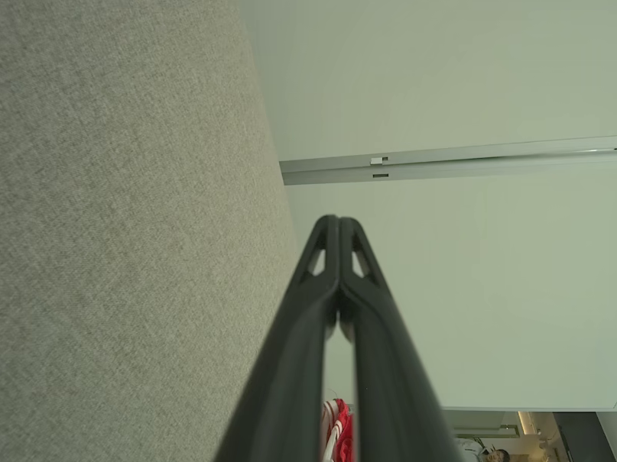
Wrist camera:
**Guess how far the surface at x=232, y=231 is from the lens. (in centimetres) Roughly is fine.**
About 27 centimetres from the camera.

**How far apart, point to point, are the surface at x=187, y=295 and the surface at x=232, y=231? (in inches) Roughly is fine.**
About 3 inches, straight-line.

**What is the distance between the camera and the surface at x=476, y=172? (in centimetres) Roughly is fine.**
Maybe 69 centimetres.

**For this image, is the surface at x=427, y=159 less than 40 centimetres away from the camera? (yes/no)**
no

